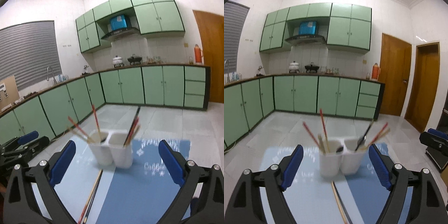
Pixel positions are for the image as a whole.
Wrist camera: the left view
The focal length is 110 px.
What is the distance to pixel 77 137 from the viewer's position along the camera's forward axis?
574mm

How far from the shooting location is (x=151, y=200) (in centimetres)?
20.9

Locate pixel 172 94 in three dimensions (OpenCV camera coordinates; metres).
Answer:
(1.004, -0.295, 1.543)

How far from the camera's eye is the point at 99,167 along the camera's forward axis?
1.215 feet

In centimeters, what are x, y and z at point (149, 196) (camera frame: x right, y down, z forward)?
(10.7, 24.9, 22.1)

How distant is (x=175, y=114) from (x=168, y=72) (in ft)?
2.259

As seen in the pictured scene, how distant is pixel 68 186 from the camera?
29.3 cm

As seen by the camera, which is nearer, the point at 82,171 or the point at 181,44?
the point at 82,171

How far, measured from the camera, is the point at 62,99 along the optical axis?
1.505 meters

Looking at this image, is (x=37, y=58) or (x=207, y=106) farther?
(x=37, y=58)

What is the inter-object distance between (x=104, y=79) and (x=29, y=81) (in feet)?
5.042

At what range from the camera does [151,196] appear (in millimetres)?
219

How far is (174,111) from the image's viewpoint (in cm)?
155.0

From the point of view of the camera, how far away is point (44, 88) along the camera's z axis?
1.700 metres

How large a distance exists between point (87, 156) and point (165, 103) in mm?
1673

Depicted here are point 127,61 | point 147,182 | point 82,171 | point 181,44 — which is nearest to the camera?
point 147,182

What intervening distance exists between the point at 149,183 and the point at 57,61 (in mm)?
2408
